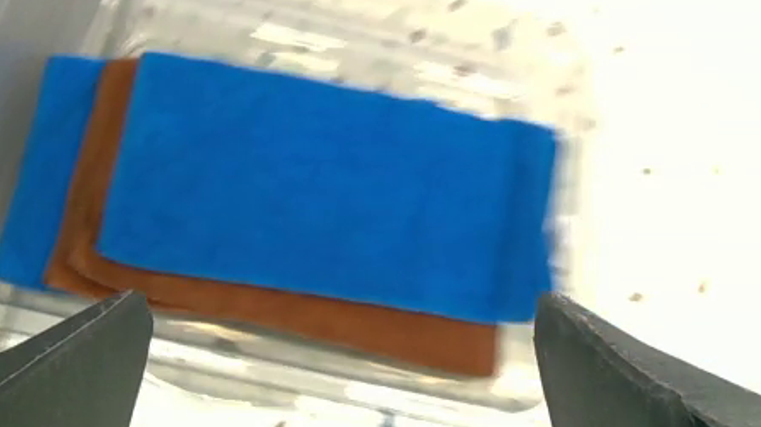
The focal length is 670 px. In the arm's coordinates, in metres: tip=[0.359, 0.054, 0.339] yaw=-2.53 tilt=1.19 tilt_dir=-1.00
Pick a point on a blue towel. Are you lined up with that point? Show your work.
Blue towel: at (256, 179)
Where the gripper would land, going straight down: (304, 390)
Gap right in the image ≈ -0.037 m
Gap up in the image ≈ 0.128 m
Image right, in the arm's axes = (cos(yaw), sin(yaw)) = (cos(-2.53), sin(-2.53)) = (-0.819, -0.574)
Image up, in the arm's axes = (-sin(yaw), cos(yaw)) = (0.574, -0.819)
Move = gap right × image right + gap up × image up = -0.037 × (-0.819, -0.574) + 0.128 × (0.574, -0.819) = (0.104, -0.084) m
New position = tip + move = (0.359, 0.054) + (0.104, -0.084) = (0.463, -0.030) m
Length of the move = √(0.104² + (-0.084)²) = 0.134 m
Lined up (within 0.02 m)? 0.134 ≥ 0.02, so no
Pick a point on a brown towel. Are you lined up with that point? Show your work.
Brown towel: at (426, 341)
Where the gripper would land, going straight down: (304, 390)
Gap right in the image ≈ 0.078 m
Gap up in the image ≈ 0.030 m
Image right, in the arm's axes = (cos(yaw), sin(yaw)) = (cos(-2.53), sin(-2.53)) = (-0.819, -0.574)
Image up, in the arm's axes = (-sin(yaw), cos(yaw)) = (0.574, -0.819)
Move = gap right × image right + gap up × image up = 0.078 × (-0.819, -0.574) + 0.030 × (0.574, -0.819) = (-0.047, -0.069) m
New position = tip + move = (0.359, 0.054) + (-0.047, -0.069) = (0.312, -0.015) m
Length of the move = √((-0.047)² + (-0.069)²) = 0.083 m
Lined up (within 0.02 m)? 0.083 ≥ 0.02, so no
